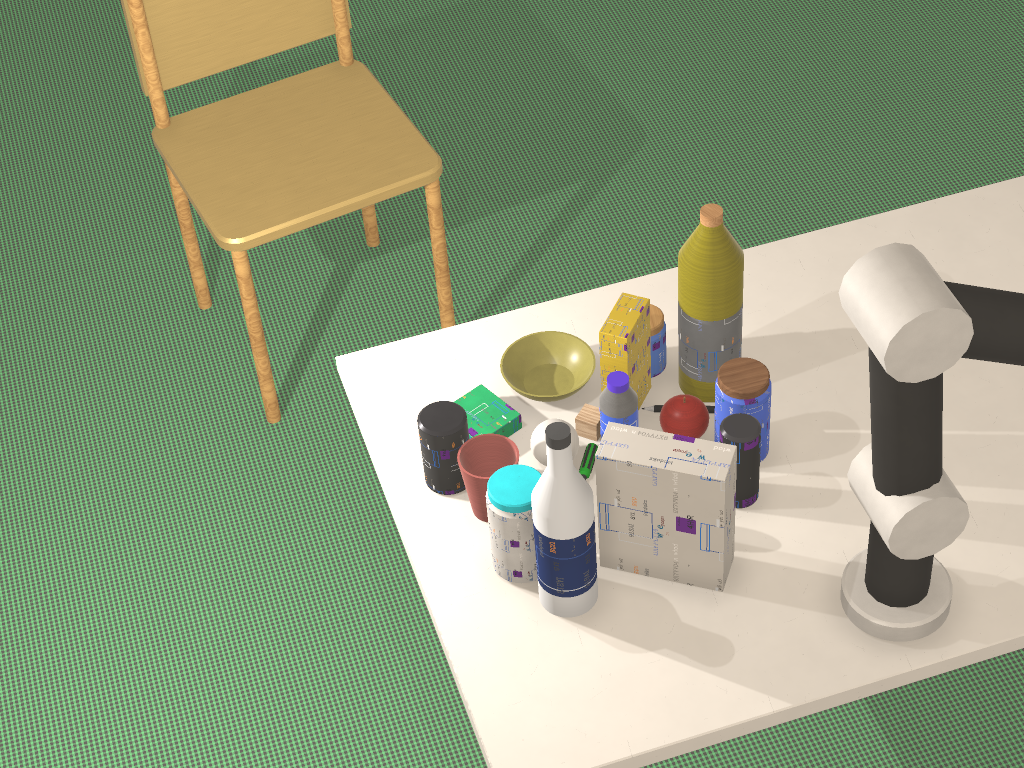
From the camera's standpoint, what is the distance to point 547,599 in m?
2.446

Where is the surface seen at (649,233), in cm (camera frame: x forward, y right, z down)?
(405.1, 28.8, -31.6)

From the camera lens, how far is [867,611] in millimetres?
2387

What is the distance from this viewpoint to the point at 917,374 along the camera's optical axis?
2.072 m

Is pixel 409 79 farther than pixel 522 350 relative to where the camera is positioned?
Yes

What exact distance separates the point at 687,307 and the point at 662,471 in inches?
13.38

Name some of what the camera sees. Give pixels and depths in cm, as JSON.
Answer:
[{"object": "bottle", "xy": [564, 531], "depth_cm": 233.9}, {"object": "cup", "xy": [482, 465], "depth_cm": 258.3}]

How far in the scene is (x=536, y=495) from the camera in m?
2.337

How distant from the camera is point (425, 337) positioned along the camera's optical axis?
9.339 feet

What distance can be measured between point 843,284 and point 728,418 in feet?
1.422

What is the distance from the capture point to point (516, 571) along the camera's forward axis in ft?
8.124

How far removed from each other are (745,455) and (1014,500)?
371 mm

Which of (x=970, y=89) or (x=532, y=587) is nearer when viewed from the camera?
(x=532, y=587)

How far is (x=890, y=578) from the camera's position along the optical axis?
2.356 metres

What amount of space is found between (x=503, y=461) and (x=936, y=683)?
101.5 cm

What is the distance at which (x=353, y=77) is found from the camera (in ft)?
12.227

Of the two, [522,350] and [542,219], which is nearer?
[522,350]

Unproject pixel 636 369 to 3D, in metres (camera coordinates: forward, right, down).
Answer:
(2.649, 0.171, -0.020)
